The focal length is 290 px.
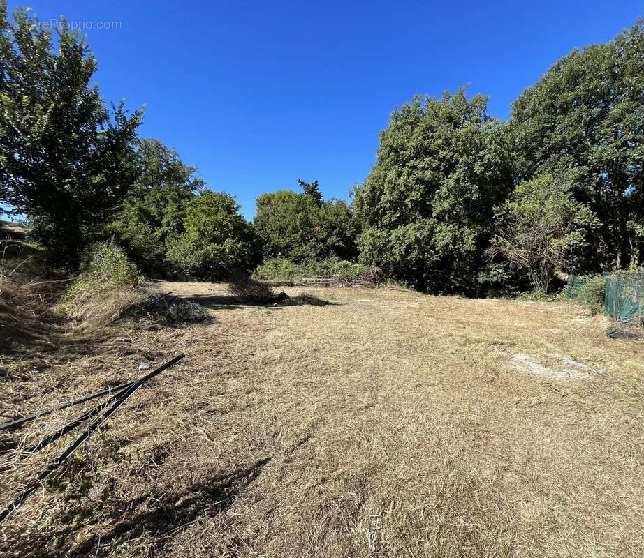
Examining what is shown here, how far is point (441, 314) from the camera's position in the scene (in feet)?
27.0

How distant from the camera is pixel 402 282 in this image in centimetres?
1478

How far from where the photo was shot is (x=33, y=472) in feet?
6.01

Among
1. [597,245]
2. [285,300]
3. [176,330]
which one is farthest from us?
[597,245]

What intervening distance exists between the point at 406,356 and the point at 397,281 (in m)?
10.7

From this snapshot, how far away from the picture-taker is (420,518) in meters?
1.76

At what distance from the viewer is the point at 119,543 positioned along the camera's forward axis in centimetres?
150

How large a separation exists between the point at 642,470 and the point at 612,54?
17.4 m

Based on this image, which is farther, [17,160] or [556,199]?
[556,199]

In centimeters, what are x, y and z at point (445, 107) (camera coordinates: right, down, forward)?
(566, -791, 1323)

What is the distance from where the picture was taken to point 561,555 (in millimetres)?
1566

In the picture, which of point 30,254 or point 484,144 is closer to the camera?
point 30,254

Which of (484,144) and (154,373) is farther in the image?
(484,144)

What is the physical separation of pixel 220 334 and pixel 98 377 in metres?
2.17

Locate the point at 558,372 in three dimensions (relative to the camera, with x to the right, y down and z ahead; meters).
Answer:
(3.33, 1.31, 4.06)

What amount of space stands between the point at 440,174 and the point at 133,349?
1316 cm

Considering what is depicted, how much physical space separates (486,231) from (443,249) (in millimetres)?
2339

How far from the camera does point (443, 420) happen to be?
2820mm

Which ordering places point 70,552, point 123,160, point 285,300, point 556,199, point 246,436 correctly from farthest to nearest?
point 556,199, point 285,300, point 123,160, point 246,436, point 70,552

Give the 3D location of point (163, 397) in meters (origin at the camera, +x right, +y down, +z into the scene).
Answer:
(-1.63, 1.23, 2.96)

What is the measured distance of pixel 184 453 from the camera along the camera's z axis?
2.21 metres

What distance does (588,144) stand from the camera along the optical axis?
1263cm

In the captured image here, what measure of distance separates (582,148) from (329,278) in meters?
13.0
